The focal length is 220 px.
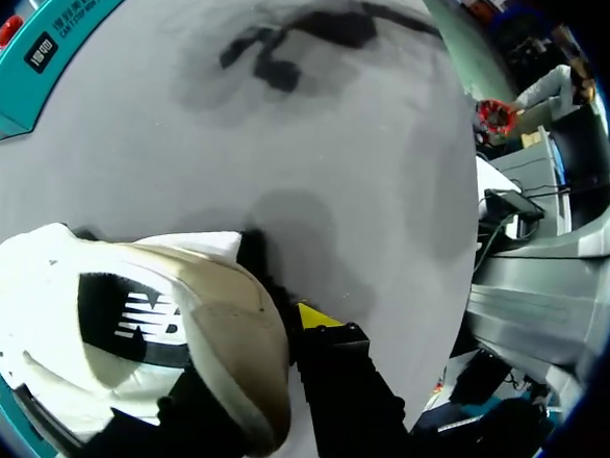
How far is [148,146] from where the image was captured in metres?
0.144

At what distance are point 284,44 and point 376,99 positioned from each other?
11.3cm

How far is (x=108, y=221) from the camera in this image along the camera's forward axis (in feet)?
0.442

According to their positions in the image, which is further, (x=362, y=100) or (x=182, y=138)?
(x=362, y=100)

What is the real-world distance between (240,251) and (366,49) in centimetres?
26.3

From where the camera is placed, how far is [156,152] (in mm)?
146

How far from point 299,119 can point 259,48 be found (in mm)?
100

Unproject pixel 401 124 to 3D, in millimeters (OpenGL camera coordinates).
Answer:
(100, 105, -191)

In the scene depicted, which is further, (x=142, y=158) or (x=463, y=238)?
(x=463, y=238)

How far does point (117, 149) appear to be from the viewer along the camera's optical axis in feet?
0.449

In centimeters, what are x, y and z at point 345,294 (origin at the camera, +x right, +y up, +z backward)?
(3.3, -5.3, -17.3)

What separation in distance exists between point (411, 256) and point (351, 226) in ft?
0.226

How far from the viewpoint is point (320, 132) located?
173mm

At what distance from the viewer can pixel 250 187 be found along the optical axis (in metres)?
0.161

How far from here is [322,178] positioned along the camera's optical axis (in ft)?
0.565

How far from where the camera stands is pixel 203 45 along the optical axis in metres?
0.154

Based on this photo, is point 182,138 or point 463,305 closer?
point 182,138
